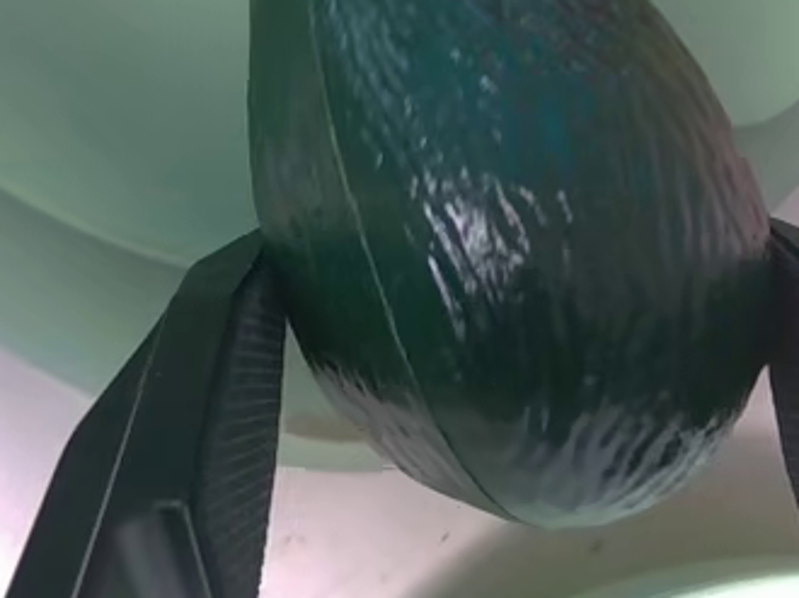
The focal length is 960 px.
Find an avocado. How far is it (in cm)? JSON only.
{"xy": [512, 209], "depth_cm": 9.0}
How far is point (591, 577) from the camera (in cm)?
16.9
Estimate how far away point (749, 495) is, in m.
0.175
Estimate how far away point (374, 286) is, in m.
0.095
